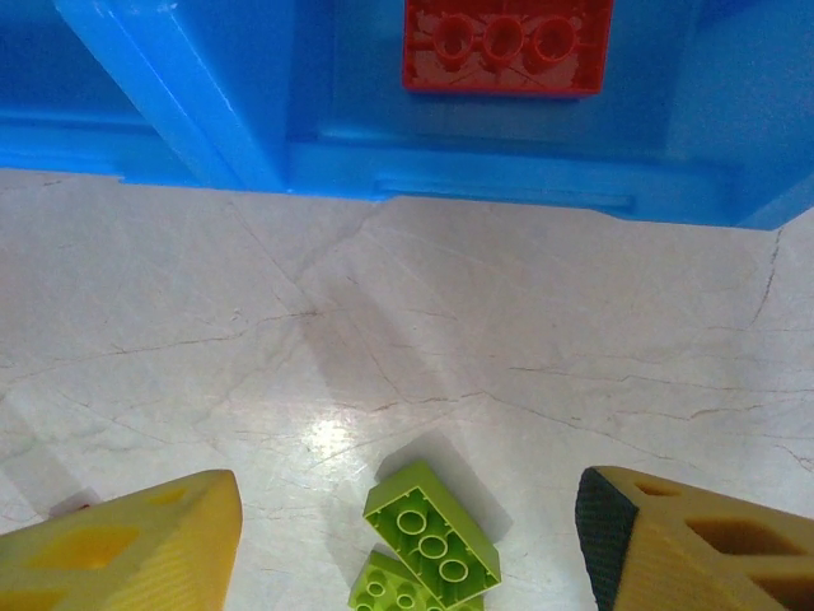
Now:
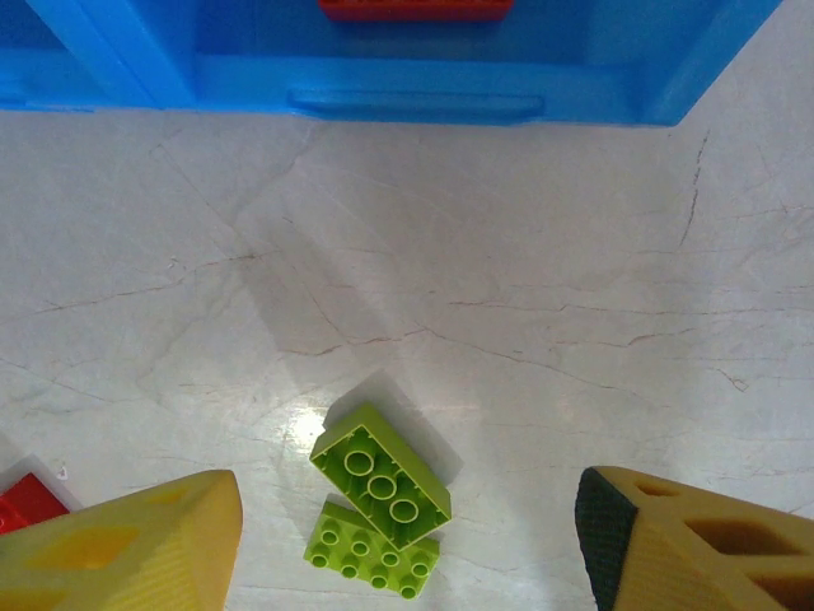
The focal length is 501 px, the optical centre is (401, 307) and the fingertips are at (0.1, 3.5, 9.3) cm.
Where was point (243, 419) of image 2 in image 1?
[295, 467]
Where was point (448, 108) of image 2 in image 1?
[533, 200]
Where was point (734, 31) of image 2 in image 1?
out of view
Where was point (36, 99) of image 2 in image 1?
[125, 176]
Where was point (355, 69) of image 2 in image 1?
[443, 162]
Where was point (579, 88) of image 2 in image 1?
[673, 191]
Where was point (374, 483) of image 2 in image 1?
[425, 543]
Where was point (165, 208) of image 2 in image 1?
[232, 263]
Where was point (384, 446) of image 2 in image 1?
[438, 507]
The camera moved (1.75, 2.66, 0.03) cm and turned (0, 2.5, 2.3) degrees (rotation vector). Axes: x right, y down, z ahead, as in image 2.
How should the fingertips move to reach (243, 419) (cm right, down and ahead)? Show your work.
Match in image 1: (295, 467)
Lens distortion: small
Without the rotation = (295, 467) rotated by (0, -2.5, -2.3) degrees = (279, 473)
Shift in y = 473 - 419 = 54 px
Pixels from centre = 473 - 307 = 166 px
Depth = (focal length × move down - pixels from centre × move ahead) / shift = (501 × 2.66 - 166 × 0.03) / 54 = (1332.66 - 4.98) / 54 = 1327.68 / 54 = 24.6 cm
Right of the camera = (x - centre x) × depth / focal length = (243 - 401) × 24.6 / 501 = -7.8 cm
Down from the camera = (y - centre y) × depth / focal length = (419 - 307) × 24.6 / 501 = 5.5 cm
Offset = (right, down, depth) - fingertips = (-7.8, 5.5, 24.6) - (0.1, 3.5, 9.3) = (-7.9, 2.0, 15.3) cm
Between the fingers? no
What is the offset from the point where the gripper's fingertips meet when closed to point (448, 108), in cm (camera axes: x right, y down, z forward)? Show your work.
Match in image 1: (533, 200)
Lens distortion: small
Without the rotation = (533, 200) rotated by (0, -2.5, -2.3) degrees = (506, 196)
Shift in y = 196 - 108 = 88 px
Pixels from centre = 196 - 307 = -111 px
Depth = (focal length × move down - pixels from centre × move ahead) / shift = (501 × 2.66 - (-111) × 0.03) / 88 = (1332.66 - (-3.33)) / 88 = 1335.99 / 88 = 15.2 cm
Right of the camera = (x - centre x) × depth / focal length = (448 - 401) × 15.2 / 501 = 1.4 cm
Down from the camera = (y - centre y) × depth / focal length = (108 - 307) × 15.2 / 501 = -6.0 cm
Offset = (right, down, depth) - fingertips = (1.4, -6.0, 15.2) - (0.1, 3.5, 9.3) = (1.3, -9.5, 5.9) cm
Between the fingers? no
